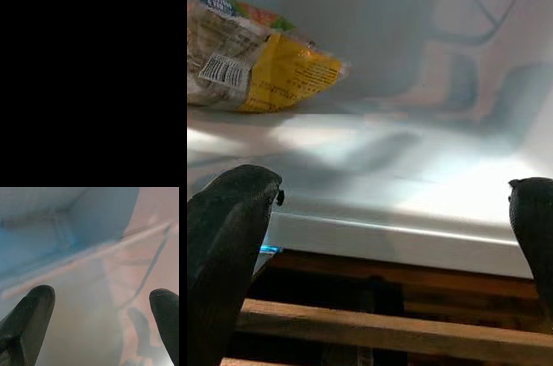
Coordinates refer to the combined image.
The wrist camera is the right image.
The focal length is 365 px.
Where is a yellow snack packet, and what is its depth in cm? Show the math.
Position in the image: (230, 56)
Edges: (242, 111), (243, 2)
Size in the image = √((243 - 242)² + (111 - 2)²) = 109 px
Physical size ≈ 7.1 cm
Depth = focal length · physical size / size in the image = 365 · 7.1 / 109 = 23.8 cm
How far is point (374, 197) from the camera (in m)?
0.185
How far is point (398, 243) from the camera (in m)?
0.184
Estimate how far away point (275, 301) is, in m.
0.178
